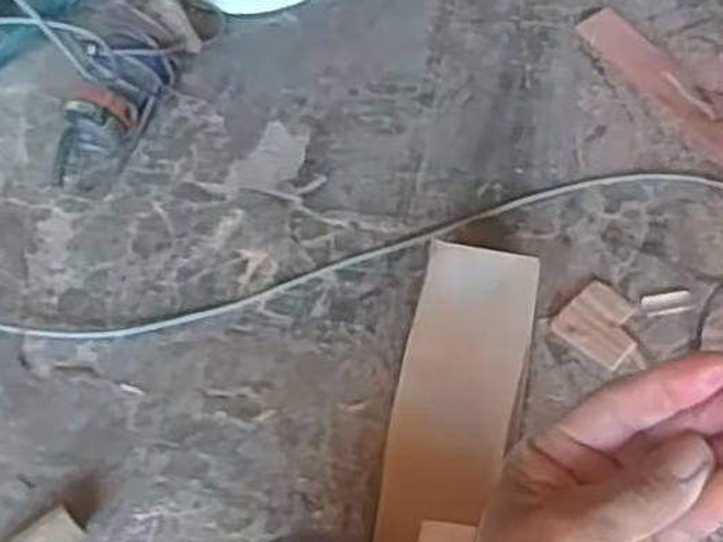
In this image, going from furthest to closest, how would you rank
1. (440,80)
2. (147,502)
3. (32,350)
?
(440,80) > (32,350) > (147,502)

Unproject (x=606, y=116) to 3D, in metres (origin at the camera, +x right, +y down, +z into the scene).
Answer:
(0.308, -0.195, 1.134)

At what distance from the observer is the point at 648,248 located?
1014mm

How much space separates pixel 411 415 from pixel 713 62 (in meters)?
0.655

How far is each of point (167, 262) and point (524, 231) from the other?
1.321 ft

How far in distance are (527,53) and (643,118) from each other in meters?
0.183

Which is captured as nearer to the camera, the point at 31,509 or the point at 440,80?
the point at 31,509

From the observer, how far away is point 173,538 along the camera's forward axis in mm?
895

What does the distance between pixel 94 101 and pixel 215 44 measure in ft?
0.663

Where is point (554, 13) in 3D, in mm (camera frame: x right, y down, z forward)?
(264, -353, 1242)

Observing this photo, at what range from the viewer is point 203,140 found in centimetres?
117.6

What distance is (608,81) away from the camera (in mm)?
1167

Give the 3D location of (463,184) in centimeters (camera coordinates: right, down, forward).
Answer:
(12.2, -10.3, 109.3)

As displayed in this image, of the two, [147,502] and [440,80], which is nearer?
[147,502]

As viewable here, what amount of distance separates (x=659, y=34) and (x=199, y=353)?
0.722 metres

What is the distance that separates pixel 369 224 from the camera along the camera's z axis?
3.521 ft

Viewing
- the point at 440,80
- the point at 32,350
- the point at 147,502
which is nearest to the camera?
the point at 147,502

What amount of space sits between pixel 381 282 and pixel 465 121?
10.13 inches

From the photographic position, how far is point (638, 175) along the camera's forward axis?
1.072m

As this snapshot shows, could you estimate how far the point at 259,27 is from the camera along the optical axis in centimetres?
128.0

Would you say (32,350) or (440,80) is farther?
(440,80)

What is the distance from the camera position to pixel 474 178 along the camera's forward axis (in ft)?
3.585

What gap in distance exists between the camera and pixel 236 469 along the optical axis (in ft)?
3.025
